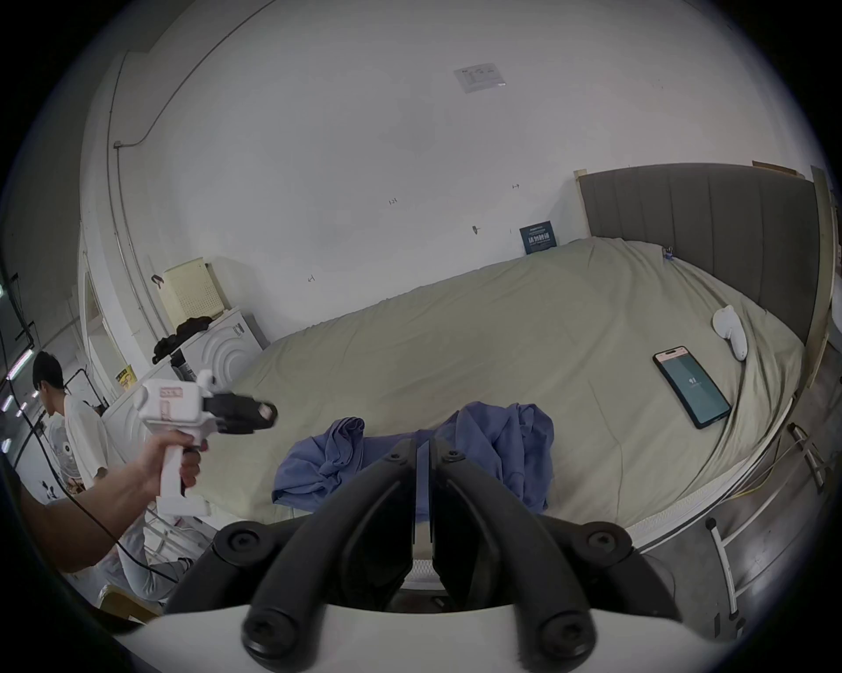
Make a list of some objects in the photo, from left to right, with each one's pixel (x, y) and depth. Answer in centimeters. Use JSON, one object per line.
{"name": "white washing machine", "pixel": [229, 346], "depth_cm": 126.1}
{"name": "blue cloth", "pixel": [513, 443], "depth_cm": 24.9}
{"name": "dark blue box", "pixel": [538, 237], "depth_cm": 113.5}

